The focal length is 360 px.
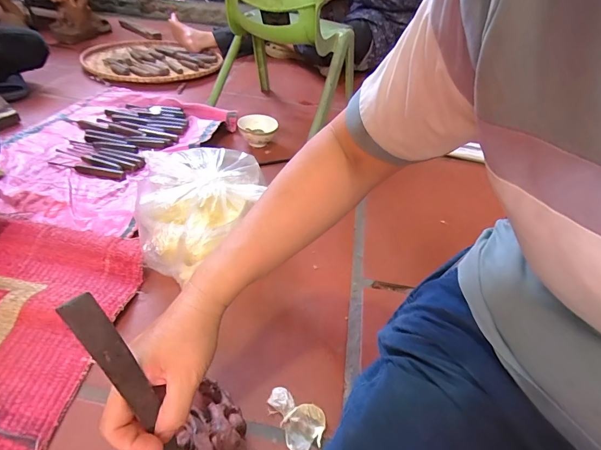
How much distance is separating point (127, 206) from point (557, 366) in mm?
687

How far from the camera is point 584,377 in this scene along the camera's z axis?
24.9cm

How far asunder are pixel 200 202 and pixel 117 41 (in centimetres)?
129.2

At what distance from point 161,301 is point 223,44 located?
4.222 ft

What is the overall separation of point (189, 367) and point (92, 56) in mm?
1394

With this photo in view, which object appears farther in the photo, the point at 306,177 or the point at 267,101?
the point at 267,101

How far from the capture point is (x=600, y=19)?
0.168 metres

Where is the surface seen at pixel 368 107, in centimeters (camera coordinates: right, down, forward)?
(5.6, -9.6, 29.2)

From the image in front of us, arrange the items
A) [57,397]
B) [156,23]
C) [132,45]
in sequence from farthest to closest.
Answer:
[156,23], [132,45], [57,397]

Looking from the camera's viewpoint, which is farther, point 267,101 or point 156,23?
point 156,23

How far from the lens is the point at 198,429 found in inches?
15.26

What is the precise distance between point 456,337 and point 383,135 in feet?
0.667

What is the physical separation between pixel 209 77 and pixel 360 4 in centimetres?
61.2

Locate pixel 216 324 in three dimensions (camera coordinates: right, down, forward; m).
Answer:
(-0.070, 0.082, 0.298)

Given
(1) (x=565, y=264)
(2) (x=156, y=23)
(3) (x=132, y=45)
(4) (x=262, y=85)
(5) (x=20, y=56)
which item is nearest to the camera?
(1) (x=565, y=264)

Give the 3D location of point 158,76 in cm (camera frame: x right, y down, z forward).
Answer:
(-48.1, -50.3, 119.1)

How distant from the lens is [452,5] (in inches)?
8.42

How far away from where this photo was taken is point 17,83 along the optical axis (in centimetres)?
100.1

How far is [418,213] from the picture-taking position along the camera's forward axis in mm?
762

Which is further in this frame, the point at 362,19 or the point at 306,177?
the point at 362,19

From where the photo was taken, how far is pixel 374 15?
4.215ft

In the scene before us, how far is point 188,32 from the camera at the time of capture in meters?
1.401

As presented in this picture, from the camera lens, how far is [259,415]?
17.99 inches
